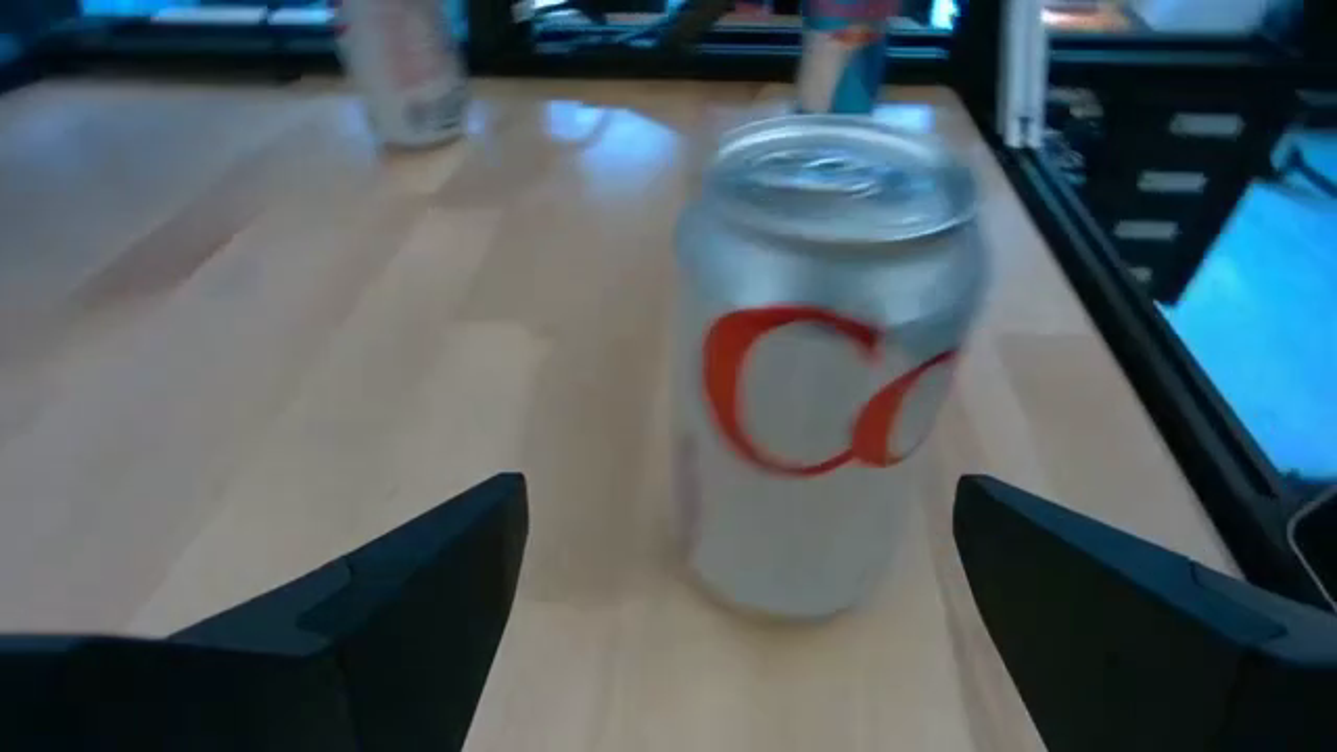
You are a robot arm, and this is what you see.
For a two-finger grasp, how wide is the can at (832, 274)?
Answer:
~56 mm
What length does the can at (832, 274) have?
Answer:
~129 mm
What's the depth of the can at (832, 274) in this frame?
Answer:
~121 mm
